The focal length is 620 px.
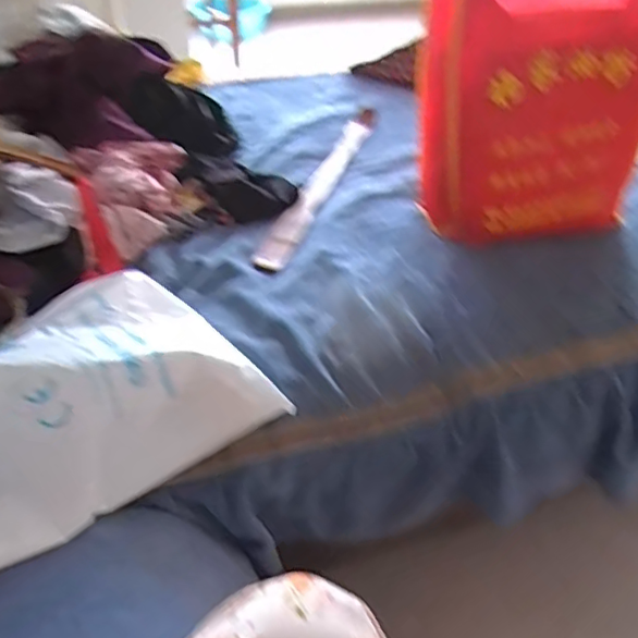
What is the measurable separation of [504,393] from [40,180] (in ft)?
1.977

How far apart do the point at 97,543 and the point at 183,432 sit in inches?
4.31

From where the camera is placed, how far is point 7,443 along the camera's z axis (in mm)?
491

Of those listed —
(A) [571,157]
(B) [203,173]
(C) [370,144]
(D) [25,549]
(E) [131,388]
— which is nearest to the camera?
(D) [25,549]

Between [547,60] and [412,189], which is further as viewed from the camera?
[412,189]

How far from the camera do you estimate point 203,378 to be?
22.17 inches

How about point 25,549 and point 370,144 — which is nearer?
point 25,549

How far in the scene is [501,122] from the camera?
2.302ft

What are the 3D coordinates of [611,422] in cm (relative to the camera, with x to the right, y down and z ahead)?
(30.5, 10.9, 64.8)

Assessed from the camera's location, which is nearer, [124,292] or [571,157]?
[124,292]

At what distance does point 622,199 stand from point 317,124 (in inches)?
20.49

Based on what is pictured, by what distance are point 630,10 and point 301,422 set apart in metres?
0.573

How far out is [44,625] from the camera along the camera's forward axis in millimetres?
432

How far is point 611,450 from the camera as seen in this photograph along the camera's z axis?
25.75 inches

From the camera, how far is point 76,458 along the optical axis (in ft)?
1.641

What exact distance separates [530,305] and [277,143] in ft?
1.691

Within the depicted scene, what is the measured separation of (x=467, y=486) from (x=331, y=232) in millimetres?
358

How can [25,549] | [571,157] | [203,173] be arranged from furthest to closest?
[203,173], [571,157], [25,549]

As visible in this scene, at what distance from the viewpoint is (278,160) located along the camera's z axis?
0.978m

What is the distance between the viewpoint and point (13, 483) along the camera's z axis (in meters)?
0.486

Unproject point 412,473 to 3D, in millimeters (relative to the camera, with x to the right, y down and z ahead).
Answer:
(94, 156, 627)

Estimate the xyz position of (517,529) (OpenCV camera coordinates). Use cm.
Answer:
(34.8, 36.9, 108.7)

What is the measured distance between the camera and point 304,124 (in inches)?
42.44
